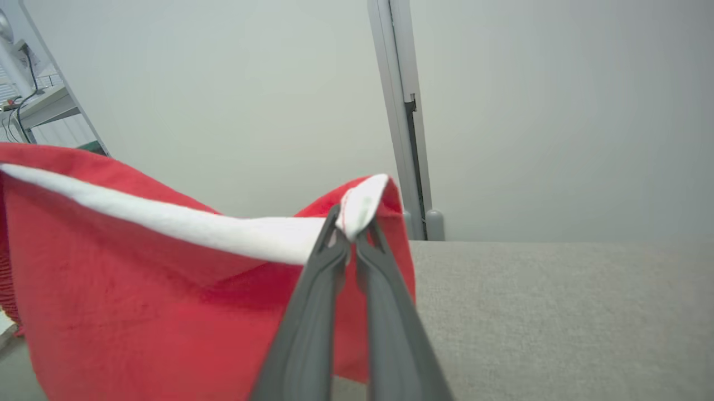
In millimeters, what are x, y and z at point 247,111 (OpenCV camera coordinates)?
(-251, -203, 631)

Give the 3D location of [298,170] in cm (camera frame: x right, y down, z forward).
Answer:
(-14.0, -6.8, 66.8)

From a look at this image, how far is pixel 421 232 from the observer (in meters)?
0.645

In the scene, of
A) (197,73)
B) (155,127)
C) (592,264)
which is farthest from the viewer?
(155,127)

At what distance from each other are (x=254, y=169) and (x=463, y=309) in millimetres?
621

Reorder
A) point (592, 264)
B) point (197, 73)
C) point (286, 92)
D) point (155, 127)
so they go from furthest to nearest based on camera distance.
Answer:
point (155, 127), point (197, 73), point (286, 92), point (592, 264)

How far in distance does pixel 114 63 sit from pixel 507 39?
3.026 feet

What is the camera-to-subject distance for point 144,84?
0.692m

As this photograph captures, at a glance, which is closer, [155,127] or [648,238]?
[648,238]

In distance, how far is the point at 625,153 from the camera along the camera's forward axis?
43.0 centimetres

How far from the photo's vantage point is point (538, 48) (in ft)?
1.323

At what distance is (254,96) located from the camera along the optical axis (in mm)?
606

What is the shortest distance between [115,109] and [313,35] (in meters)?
0.682

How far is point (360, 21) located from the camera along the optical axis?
46.8 centimetres

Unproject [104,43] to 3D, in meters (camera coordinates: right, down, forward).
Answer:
(-0.648, -0.400, 0.666)

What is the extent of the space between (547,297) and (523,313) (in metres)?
0.031

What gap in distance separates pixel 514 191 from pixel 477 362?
1.364 ft

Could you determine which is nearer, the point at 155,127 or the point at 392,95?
the point at 392,95

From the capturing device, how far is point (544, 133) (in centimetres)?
45.8

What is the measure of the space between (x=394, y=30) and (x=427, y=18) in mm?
58

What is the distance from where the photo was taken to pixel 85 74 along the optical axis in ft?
2.441

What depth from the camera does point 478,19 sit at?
1.351 ft

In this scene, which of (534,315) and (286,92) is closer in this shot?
(534,315)
